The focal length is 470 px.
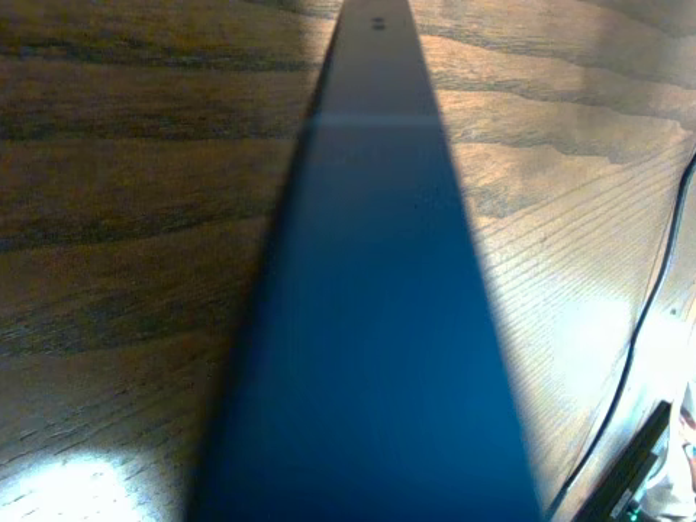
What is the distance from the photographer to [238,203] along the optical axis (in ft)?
0.27

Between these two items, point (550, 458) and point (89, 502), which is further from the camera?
point (550, 458)

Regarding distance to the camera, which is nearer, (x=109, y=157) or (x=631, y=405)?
(x=109, y=157)

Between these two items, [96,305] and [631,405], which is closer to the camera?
[96,305]

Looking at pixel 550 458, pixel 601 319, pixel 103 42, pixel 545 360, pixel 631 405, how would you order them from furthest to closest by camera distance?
pixel 631 405 > pixel 550 458 > pixel 601 319 > pixel 545 360 > pixel 103 42

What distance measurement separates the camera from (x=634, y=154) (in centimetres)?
20.3

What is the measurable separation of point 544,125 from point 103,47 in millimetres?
123

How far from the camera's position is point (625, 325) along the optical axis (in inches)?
11.77

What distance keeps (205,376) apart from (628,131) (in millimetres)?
190

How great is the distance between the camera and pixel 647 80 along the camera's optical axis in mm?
185

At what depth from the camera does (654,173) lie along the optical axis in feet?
0.76

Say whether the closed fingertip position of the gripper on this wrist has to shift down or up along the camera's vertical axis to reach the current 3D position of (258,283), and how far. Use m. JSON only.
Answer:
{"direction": "up", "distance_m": 0.030}

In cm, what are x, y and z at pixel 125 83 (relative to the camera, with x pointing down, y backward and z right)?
(-2.4, -6.5, -3.0)

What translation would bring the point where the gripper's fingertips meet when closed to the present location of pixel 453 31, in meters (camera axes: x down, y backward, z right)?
(-0.085, -0.007, 0.019)

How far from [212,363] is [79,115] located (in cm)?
4.8

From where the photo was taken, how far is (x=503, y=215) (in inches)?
5.70

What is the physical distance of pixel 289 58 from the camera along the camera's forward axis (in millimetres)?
80

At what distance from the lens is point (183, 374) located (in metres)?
0.09

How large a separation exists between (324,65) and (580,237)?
0.15 m

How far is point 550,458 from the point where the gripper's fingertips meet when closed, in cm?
24.2

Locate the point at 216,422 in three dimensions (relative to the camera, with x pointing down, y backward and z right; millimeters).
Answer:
(33, -96, -26)

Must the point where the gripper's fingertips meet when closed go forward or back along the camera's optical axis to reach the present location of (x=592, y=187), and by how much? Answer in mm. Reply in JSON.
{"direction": "forward", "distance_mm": 89}

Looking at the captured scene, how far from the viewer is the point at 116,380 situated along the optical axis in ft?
0.26

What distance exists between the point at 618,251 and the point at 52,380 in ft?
0.81

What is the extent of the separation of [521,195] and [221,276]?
10.2 centimetres

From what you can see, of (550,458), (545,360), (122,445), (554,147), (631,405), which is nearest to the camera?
(122,445)

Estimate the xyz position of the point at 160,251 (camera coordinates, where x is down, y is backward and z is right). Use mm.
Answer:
(-1, -77, -30)
